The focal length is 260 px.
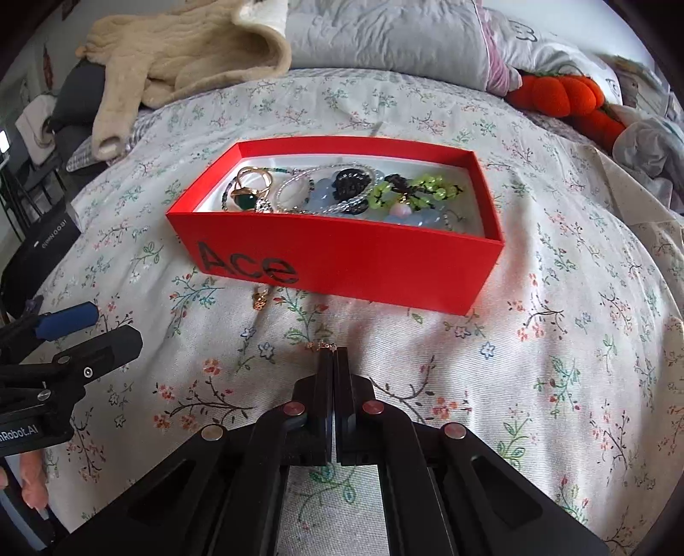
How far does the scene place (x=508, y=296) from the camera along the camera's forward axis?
0.139m

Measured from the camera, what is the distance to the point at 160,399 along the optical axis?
0.115 m

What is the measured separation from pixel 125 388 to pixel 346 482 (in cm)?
13.9

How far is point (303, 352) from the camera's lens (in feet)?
0.441

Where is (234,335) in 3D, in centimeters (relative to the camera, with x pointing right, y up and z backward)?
(-5.9, -2.7, -14.5)

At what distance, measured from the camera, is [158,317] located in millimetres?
151

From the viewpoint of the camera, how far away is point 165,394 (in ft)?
0.386

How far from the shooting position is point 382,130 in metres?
0.301

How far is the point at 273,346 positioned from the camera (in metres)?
0.138

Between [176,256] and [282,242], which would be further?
[176,256]

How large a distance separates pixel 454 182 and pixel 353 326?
0.351 ft

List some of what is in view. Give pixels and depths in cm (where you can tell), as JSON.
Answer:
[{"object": "orange plush toy", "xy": [559, 97]}, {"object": "clear beaded bracelet", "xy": [299, 188]}, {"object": "green stone", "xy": [246, 199], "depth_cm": 14.7}, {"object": "red box", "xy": [342, 261], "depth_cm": 12.7}, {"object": "cream knitted garment", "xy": [183, 56]}, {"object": "floral bedspread", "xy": [556, 364]}]

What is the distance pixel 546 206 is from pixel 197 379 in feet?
1.108

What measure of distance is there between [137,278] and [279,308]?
0.131 metres

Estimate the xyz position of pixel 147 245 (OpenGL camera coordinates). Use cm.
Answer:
(-16.6, 3.8, -18.7)

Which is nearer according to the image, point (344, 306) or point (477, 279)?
point (477, 279)

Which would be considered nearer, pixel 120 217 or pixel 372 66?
pixel 120 217

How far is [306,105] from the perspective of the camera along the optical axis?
37.0 cm
